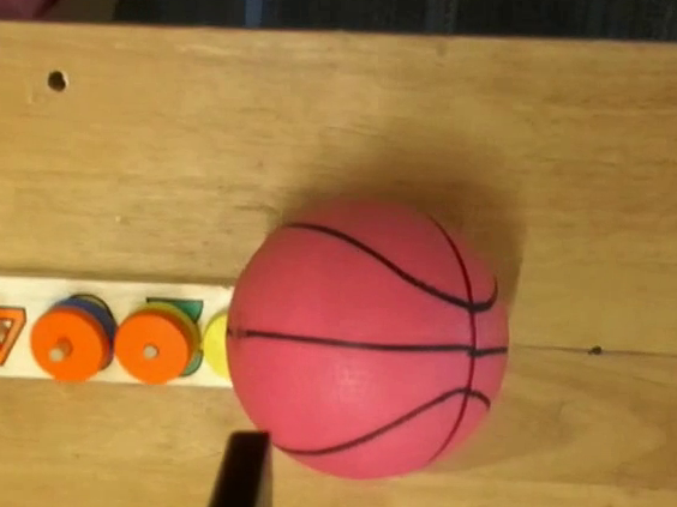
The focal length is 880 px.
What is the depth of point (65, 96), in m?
0.409
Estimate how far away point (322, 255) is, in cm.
33.0
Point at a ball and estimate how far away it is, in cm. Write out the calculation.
Pixel: (369, 329)
Opposite edges: (227, 339), (507, 339)
Size in pixels = 507 - 227 = 280 px
True size ~ 11.0 cm
Distance from the camera = focal length * true size / size in pixels = 880 * 11.0 / 280 = 34.6 cm
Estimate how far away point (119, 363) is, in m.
0.452
